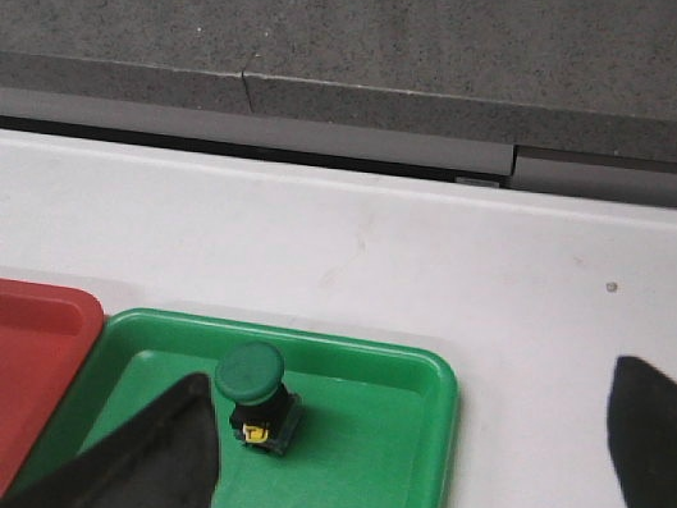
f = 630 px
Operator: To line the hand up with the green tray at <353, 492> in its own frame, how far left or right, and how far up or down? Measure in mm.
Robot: left: 36 millimetres, then down: 207 millimetres
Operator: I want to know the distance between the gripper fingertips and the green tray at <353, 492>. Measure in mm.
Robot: about 296 millimetres
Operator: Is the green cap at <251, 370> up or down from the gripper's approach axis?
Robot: down
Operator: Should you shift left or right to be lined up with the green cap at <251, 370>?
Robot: left
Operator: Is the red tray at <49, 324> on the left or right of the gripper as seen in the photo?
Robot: left
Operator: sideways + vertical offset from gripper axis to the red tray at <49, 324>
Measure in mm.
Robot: left: 261 millimetres, then down: 146 millimetres
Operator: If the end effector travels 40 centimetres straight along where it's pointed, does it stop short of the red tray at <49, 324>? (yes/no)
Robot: no
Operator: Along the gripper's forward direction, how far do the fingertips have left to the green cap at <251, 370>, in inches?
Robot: about 8.1 inches
